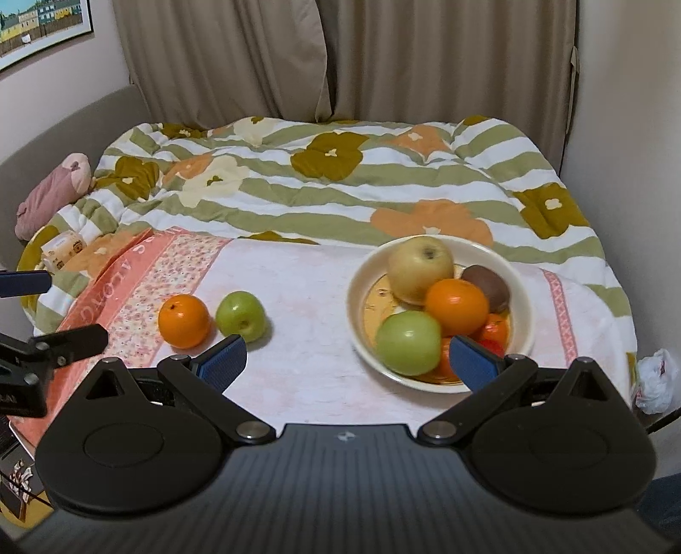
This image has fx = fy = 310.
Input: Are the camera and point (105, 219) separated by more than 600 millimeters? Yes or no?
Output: Yes.
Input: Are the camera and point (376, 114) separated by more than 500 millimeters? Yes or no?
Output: Yes.
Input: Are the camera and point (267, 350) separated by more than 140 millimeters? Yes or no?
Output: Yes.
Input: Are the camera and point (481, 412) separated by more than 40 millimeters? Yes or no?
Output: Yes.
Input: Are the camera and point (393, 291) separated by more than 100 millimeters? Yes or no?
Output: Yes.
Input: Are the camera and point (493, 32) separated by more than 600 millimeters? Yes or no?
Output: Yes.
